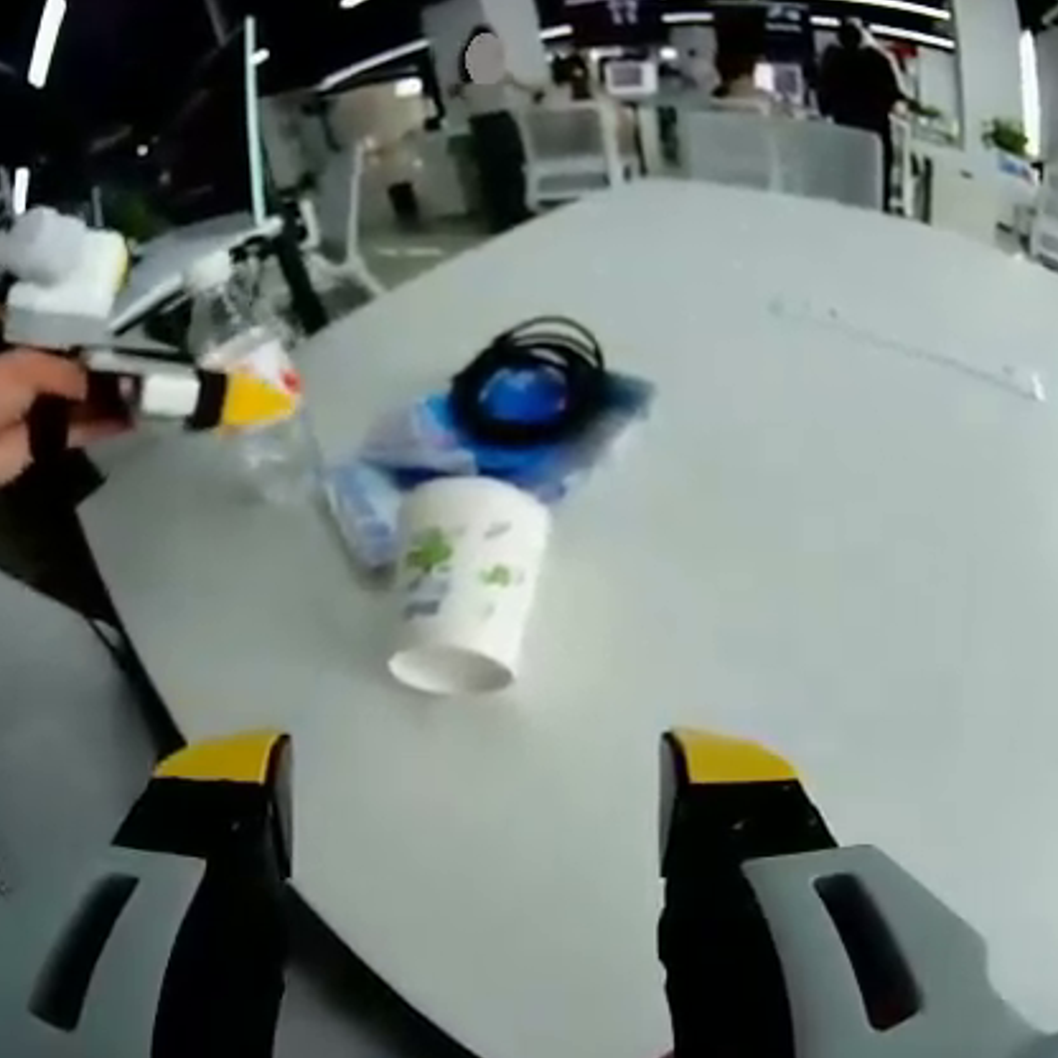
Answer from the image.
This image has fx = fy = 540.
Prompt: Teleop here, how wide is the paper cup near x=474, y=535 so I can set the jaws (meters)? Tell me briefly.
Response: Side to side, the width of the paper cup near x=474, y=535 is about 0.058 meters.

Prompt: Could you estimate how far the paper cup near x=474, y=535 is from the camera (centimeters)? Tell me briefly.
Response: Measured from the camera, the paper cup near x=474, y=535 is 22.6 centimeters away.

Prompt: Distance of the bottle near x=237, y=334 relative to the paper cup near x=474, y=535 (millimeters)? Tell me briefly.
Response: The estimated distance from the bottle near x=237, y=334 to the paper cup near x=474, y=535 is 197 millimeters.

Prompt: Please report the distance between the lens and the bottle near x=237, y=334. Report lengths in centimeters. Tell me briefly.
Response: From the viewpoint of this photo, the bottle near x=237, y=334 is 30.0 centimeters away.

